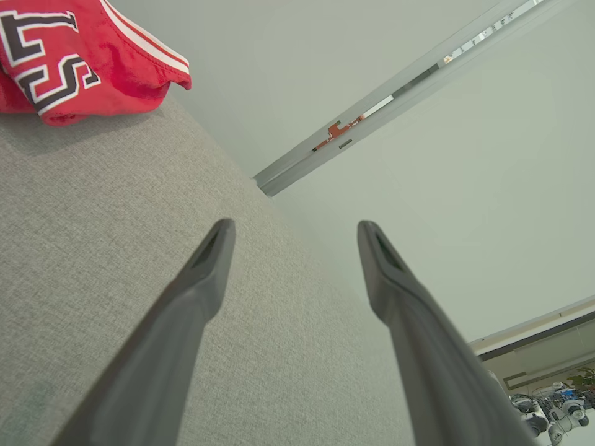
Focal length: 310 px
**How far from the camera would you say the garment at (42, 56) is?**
I'd say 16.1cm.

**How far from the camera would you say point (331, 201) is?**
I'd say 83.1cm.

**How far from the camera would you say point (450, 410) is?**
I'd say 5.6cm.

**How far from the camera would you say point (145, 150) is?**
I'd say 28.4cm.

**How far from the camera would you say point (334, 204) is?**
I'd say 83.6cm.

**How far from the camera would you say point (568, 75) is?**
I'd say 64.8cm.

